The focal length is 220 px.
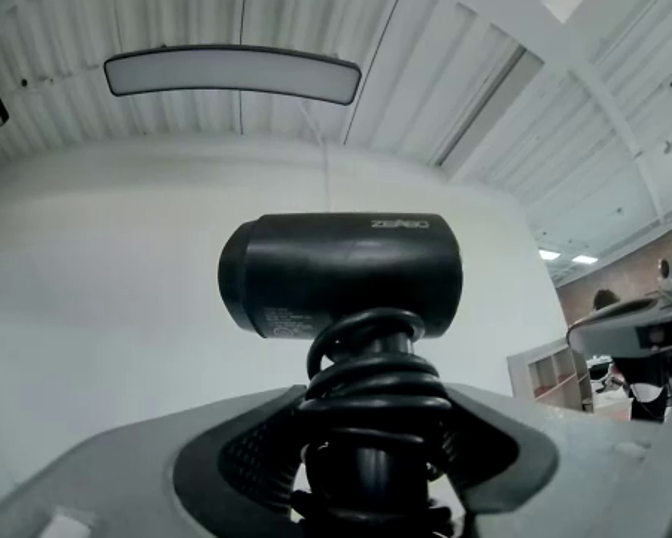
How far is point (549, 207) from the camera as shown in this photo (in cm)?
208.0

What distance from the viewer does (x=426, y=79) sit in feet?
3.636

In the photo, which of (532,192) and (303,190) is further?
(532,192)

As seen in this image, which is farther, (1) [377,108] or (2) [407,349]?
(1) [377,108]

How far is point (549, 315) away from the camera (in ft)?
4.239

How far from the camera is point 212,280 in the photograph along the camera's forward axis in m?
0.970

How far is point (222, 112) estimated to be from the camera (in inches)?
50.05

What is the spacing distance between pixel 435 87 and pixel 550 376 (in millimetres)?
2031

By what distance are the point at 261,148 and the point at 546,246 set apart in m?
4.504

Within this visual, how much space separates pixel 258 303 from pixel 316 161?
1.501m

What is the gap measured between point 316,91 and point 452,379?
5.018 feet

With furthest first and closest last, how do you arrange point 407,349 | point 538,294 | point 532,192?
point 532,192 → point 538,294 → point 407,349

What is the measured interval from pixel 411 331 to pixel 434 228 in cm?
5.5

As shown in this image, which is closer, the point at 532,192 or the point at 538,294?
the point at 538,294

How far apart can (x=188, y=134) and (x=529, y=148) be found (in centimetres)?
272.1

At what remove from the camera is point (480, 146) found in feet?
4.338

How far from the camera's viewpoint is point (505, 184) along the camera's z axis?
1.834 meters

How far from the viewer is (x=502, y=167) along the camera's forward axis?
165.3 centimetres

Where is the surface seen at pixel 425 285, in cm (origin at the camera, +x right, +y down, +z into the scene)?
(4.3, 0.8, 10.3)

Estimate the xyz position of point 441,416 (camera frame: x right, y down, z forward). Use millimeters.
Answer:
(43, 63, 78)

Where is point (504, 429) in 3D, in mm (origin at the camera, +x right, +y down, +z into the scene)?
(53, 53, 50)

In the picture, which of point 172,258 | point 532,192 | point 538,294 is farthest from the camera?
point 532,192

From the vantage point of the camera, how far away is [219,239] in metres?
1.063
